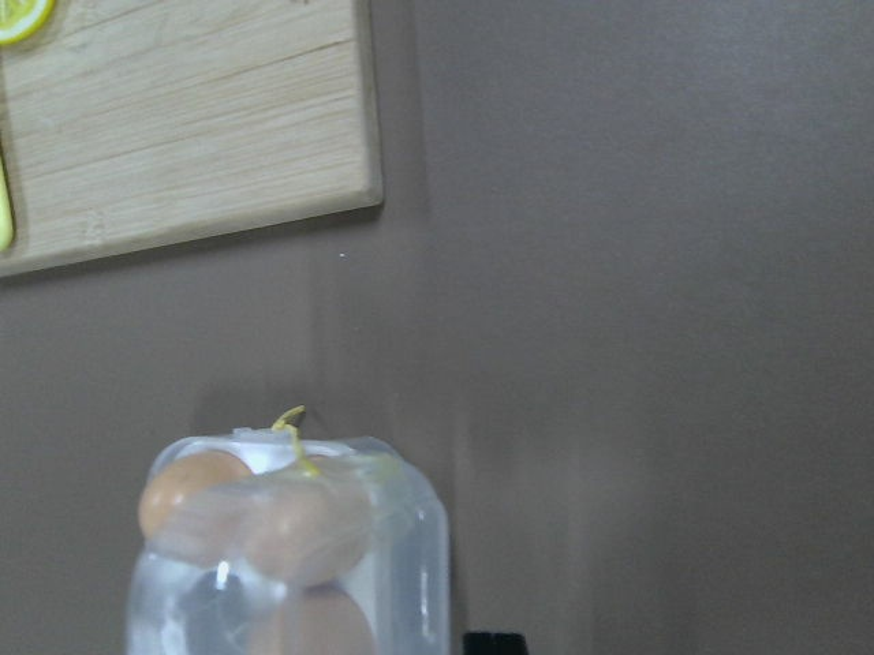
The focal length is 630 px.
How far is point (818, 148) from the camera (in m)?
0.21
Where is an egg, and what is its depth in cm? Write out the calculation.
Location: (198, 471)
Opposite edges: (138, 514), (232, 455)
Apparent size = √((232 − 138)² + (514 − 455)²) = 111 px
Physical size ≈ 4.1 cm
Depth = focal length × physical size / apparent size = 630 × 4.1 / 111 = 23.3 cm
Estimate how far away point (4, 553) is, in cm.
33.3
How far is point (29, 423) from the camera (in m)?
0.33
